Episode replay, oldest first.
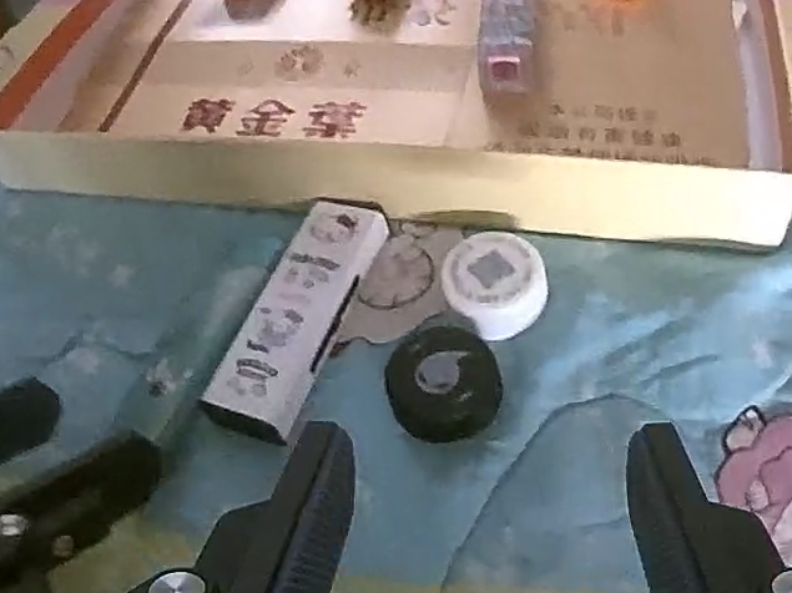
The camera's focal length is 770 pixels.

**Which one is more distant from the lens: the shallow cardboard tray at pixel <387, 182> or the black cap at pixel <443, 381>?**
shallow cardboard tray

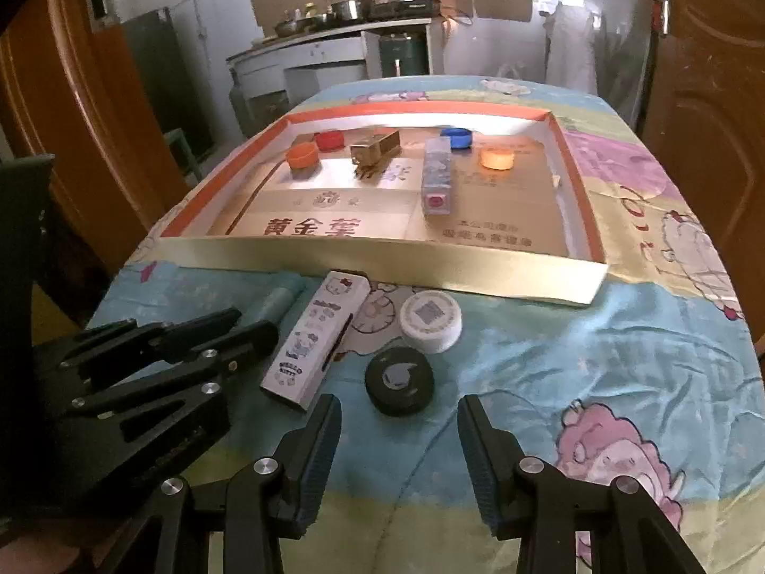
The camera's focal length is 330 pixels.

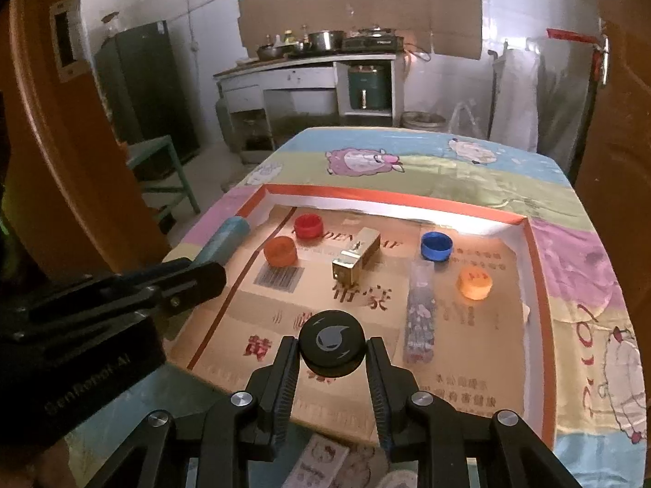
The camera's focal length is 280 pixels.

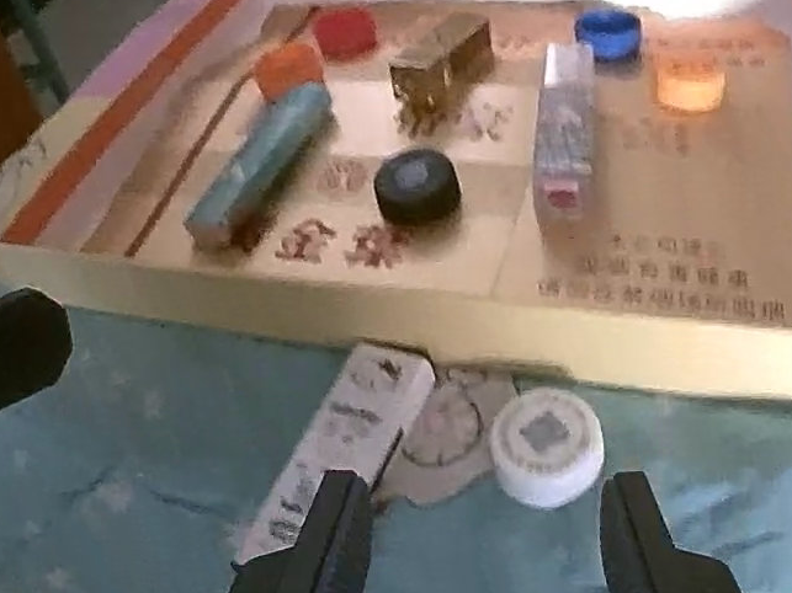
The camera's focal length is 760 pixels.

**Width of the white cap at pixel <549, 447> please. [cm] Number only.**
2.9

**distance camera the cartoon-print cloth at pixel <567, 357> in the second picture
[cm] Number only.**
14.1

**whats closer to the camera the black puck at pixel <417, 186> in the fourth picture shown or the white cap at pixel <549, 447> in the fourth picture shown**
white cap

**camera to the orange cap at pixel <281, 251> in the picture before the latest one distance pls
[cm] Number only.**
25.4

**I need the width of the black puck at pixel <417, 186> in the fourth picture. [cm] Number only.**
2.9

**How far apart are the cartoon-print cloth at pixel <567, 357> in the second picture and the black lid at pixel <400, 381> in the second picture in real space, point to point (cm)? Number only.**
8.0

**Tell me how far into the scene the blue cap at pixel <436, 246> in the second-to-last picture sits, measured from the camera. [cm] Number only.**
24.7

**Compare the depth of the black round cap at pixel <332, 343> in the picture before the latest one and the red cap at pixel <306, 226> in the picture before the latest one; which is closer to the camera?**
black round cap

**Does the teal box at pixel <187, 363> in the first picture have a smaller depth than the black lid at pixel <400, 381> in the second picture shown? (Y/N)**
N

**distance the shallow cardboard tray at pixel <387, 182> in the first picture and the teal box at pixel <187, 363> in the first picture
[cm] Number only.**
8.0

